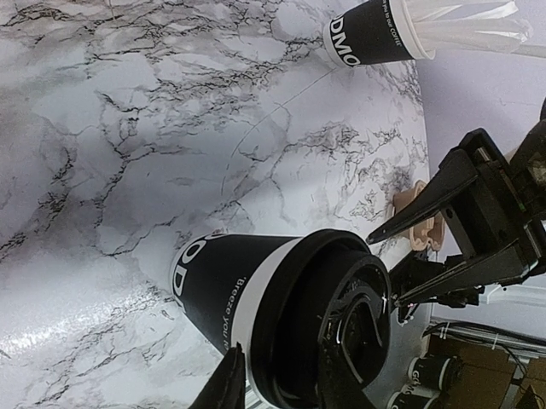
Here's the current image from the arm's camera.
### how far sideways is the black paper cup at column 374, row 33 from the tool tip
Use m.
Right 0.092 m

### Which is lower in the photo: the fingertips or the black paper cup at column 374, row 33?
The fingertips

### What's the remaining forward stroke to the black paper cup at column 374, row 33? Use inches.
8.8 in

